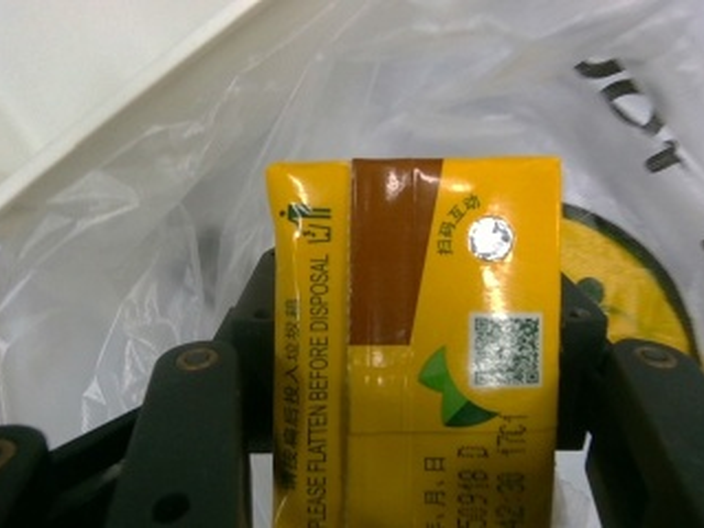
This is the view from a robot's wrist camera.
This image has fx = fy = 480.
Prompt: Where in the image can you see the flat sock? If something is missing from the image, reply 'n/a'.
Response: n/a

